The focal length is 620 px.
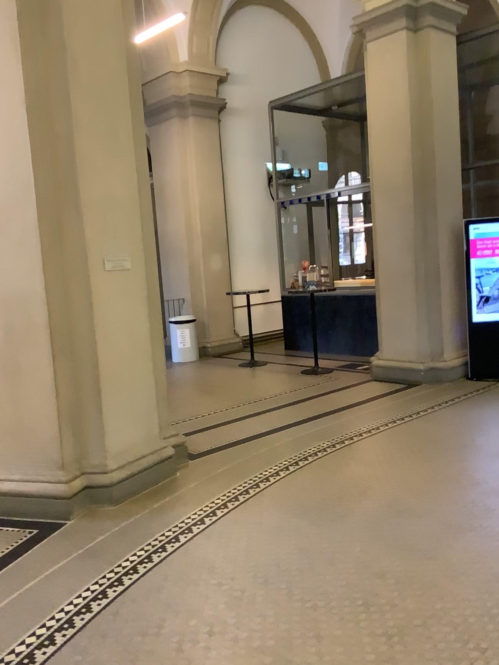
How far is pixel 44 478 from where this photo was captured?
404cm

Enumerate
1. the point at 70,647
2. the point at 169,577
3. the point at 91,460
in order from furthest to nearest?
the point at 91,460, the point at 169,577, the point at 70,647

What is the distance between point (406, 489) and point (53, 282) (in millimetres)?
2598

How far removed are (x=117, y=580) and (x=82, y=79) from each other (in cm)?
303

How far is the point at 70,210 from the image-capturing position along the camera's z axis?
3949 millimetres

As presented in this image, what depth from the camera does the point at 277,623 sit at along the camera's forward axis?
2658 mm

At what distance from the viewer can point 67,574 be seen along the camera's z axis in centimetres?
321

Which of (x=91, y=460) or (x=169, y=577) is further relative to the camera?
(x=91, y=460)

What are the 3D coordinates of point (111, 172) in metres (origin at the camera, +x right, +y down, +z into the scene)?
(-0.94, -1.09, 4.19)

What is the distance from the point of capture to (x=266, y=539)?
344 centimetres

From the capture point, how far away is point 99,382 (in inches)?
163

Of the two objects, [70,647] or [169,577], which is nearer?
[70,647]

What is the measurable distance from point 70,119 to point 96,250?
846 millimetres

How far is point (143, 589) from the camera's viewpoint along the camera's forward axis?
9.88 ft

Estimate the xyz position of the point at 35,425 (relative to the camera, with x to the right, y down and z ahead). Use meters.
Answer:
(-1.38, 0.60, 4.01)

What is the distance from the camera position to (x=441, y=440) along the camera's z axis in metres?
4.87

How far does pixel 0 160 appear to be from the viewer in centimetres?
388

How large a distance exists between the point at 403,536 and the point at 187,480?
5.43 ft

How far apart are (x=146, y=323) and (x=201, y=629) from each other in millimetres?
2321

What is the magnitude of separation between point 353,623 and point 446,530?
1008mm

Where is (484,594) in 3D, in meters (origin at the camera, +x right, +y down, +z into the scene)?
(1.03, 1.15, 2.76)

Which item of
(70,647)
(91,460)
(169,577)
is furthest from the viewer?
(91,460)
